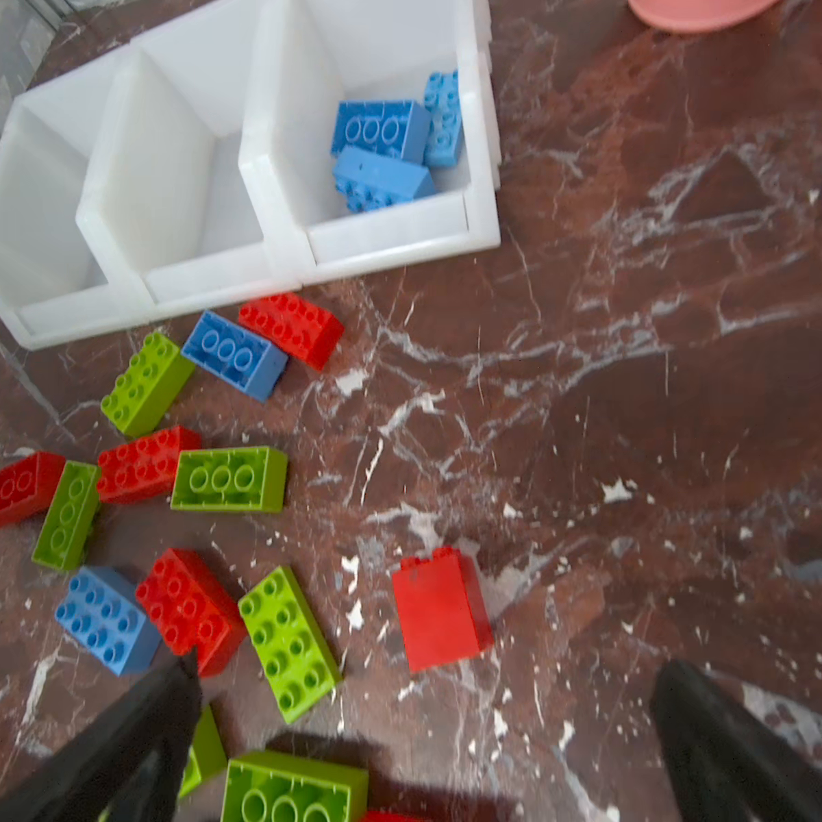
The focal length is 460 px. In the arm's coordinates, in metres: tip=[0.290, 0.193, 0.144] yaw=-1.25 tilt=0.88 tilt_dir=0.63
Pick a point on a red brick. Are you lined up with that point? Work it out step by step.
Red brick: at (440, 612)
Where the gripper would land if lowered straight down: (514, 632)
Offset right in the picture ≈ -0.026 m
Offset up in the picture ≈ 0.009 m
Picture right, in the arm's axes = (cos(yaw), sin(yaw)) = (cos(-1.25), sin(-1.25)) = (0.315, -0.949)
Picture up, in the arm's axes = (-sin(yaw), cos(yaw)) = (0.949, 0.315)
Move = offset right × picture right + offset up × picture up = -0.026 × (0.315, -0.949) + 0.009 × (0.949, 0.315) = (0.000, 0.028) m
Target = tip + move = (0.290, 0.193) + (0.000, 0.028) = (0.290, 0.221) m
Distance to move = √(0.000² + 0.028²) = 0.028 m
Lined up (within 0.02 m)? 0.028 ≥ 0.02, so no
